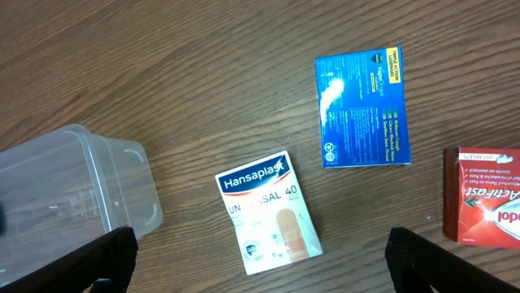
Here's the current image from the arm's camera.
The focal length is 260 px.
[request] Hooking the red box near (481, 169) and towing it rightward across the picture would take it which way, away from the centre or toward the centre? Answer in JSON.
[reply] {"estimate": "away from the centre"}
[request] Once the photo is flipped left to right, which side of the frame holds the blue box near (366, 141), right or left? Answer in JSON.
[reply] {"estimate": "left"}
